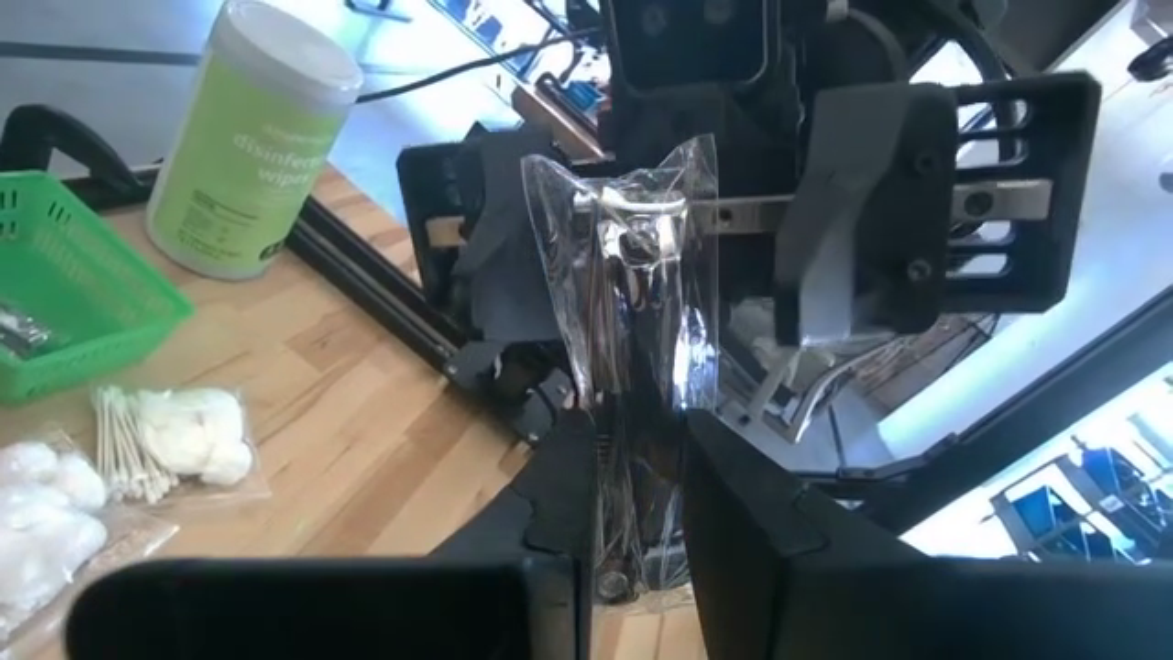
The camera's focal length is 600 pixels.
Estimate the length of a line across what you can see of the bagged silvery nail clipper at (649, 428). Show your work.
Real size ≈ 7.6 cm
Edges: (621, 179), (669, 605)
Size in pixels = √((669 − 621)² + (605 − 179)²) = 429 px
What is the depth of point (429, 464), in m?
0.529
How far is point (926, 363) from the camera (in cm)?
409.5
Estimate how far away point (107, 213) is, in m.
0.500
